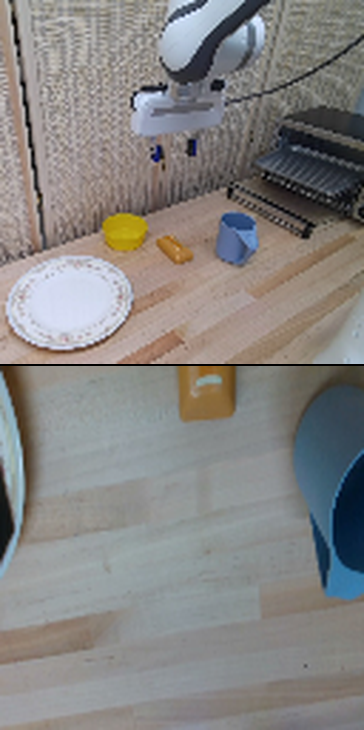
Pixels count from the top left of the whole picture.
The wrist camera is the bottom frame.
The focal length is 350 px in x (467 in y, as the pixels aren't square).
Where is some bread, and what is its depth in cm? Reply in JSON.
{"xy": [209, 393], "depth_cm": 27.2}
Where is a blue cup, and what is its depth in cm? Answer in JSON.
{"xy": [340, 486], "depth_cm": 23.6}
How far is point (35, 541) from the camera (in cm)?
34.9
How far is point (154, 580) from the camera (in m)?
0.368
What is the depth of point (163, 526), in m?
0.346
